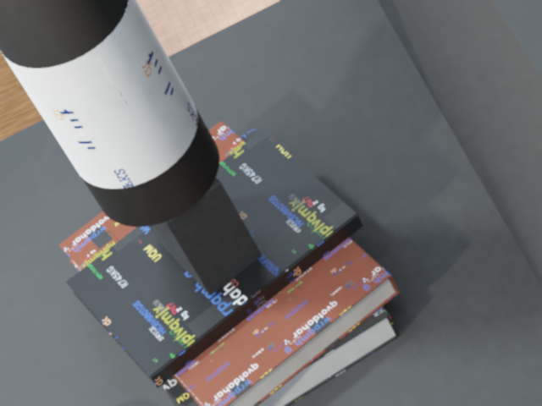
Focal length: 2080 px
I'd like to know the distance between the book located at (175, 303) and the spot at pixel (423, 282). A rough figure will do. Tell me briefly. About 17 centimeters.
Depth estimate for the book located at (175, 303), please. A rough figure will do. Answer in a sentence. The camera is 142 centimeters from the book located at (175, 303).
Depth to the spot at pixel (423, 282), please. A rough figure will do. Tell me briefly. 143 centimeters.
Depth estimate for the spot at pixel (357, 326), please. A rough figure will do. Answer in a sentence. It's roughly 139 centimeters from the lens.
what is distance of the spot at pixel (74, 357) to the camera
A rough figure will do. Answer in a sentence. I'd say 150 centimeters.
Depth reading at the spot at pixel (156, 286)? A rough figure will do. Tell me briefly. 143 centimeters.
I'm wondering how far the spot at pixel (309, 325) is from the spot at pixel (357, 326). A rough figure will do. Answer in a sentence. That's roughly 3 centimeters.
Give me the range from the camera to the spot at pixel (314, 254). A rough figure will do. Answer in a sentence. It's 141 centimeters away.
